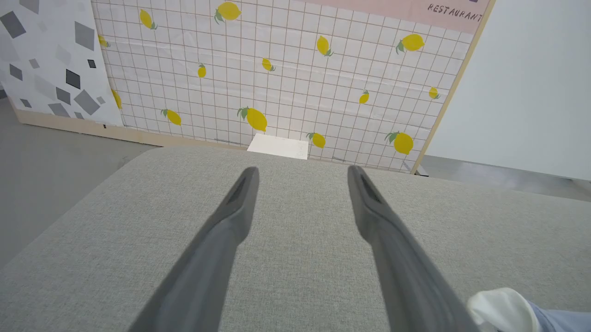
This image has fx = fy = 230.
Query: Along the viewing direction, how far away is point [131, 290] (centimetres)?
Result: The camera is 19.3 centimetres from point [131, 290].
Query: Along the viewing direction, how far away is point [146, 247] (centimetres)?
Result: The camera is 23.2 centimetres from point [146, 247].
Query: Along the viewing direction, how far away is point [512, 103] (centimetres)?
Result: The camera is 94.8 centimetres from point [512, 103].
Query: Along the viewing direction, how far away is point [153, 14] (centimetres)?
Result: The camera is 72.5 centimetres from point [153, 14].
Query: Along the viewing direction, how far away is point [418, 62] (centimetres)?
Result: The camera is 74.5 centimetres from point [418, 62].
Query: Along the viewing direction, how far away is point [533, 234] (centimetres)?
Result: The camera is 30.5 centimetres from point [533, 234].
